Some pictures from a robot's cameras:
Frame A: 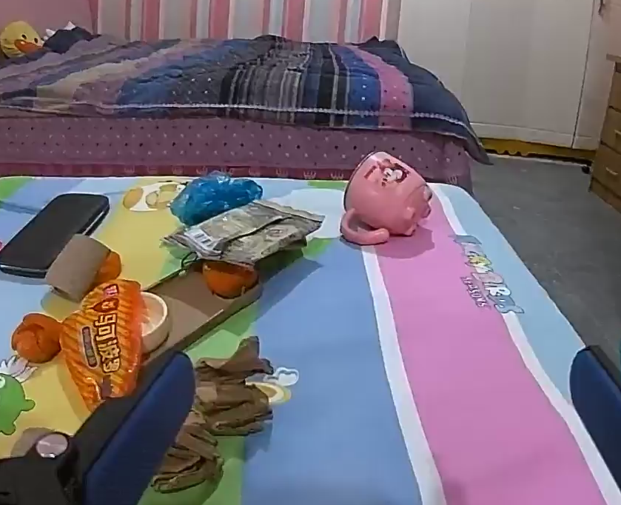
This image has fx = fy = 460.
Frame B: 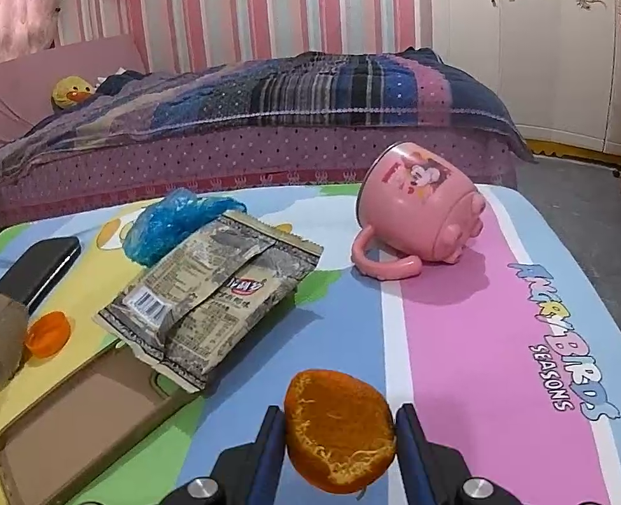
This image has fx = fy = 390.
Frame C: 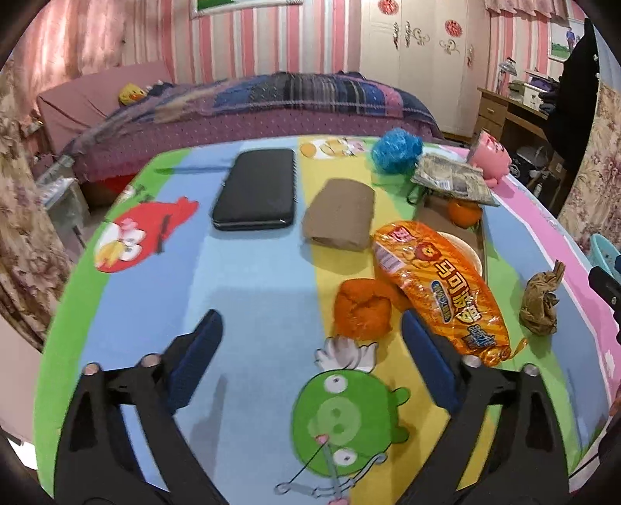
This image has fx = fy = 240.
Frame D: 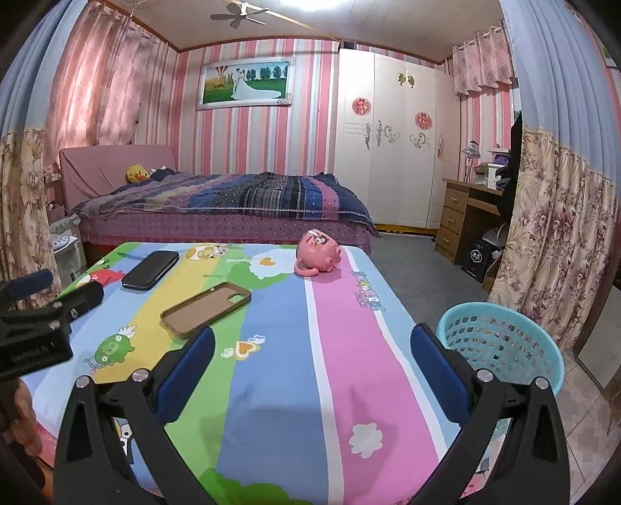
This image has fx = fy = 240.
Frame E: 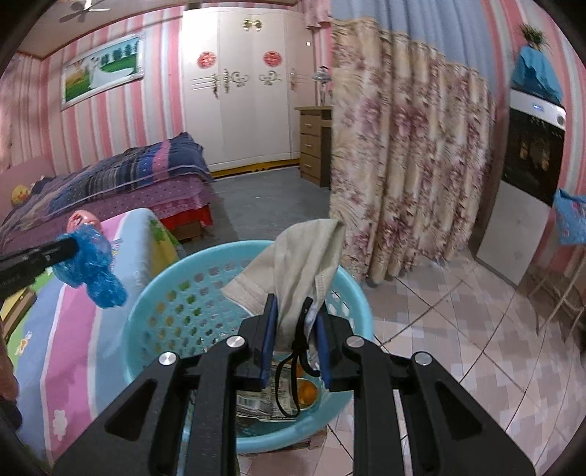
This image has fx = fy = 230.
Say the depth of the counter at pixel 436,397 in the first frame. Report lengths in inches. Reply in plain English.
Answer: Looking through the camera, the counter at pixel 436,397 in the first frame is about 11.1 inches away.
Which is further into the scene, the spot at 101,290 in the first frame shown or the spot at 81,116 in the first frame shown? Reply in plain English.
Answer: Ranking the spot at 101,290 in the first frame shown and the spot at 81,116 in the first frame shown by depth, the farther comes out as the spot at 81,116 in the first frame shown.
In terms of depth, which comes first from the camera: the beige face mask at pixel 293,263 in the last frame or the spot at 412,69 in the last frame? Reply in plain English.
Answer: Between the beige face mask at pixel 293,263 in the last frame and the spot at 412,69 in the last frame, the lens is nearest to the beige face mask at pixel 293,263 in the last frame.
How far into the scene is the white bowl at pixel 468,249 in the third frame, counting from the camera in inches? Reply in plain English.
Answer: The depth of the white bowl at pixel 468,249 in the third frame is 6.5 inches.
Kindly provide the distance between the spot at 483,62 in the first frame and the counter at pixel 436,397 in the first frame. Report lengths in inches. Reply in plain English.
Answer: Between the spot at 483,62 in the first frame and the counter at pixel 436,397 in the first frame, the distance is 98.6 inches.
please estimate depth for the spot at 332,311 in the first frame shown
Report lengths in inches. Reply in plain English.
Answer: The depth of the spot at 332,311 in the first frame shown is 14.3 inches.
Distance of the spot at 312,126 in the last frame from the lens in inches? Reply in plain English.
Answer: The spot at 312,126 in the last frame is at a depth of 71.8 inches.
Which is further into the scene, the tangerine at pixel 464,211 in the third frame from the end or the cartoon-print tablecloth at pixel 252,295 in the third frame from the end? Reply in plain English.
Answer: Of the tangerine at pixel 464,211 in the third frame from the end and the cartoon-print tablecloth at pixel 252,295 in the third frame from the end, the one with the larger depth is the tangerine.
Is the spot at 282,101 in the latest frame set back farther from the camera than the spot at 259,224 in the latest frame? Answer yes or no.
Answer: yes
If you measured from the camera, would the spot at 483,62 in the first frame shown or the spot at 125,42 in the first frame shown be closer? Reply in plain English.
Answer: Of the spot at 483,62 in the first frame shown and the spot at 125,42 in the first frame shown, the one in front from the camera's view is the spot at 483,62 in the first frame shown.
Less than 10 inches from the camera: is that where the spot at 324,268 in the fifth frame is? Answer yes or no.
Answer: yes
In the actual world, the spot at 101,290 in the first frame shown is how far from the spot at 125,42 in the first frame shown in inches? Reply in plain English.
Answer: In the real scene, the spot at 101,290 in the first frame shown and the spot at 125,42 in the first frame shown are separated by 114.8 inches, point to point.
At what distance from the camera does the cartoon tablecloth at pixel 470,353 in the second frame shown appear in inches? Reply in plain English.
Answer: The distance from the camera to the cartoon tablecloth at pixel 470,353 in the second frame shown comes out to 7.8 inches.
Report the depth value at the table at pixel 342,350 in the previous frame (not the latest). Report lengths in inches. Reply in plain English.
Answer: The range from the camera to the table at pixel 342,350 in the previous frame (not the latest) is 11.5 inches.
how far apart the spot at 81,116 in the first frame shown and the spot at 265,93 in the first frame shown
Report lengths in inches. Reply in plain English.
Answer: The real-world distance between the spot at 81,116 in the first frame shown and the spot at 265,93 in the first frame shown is approximately 22.2 inches.
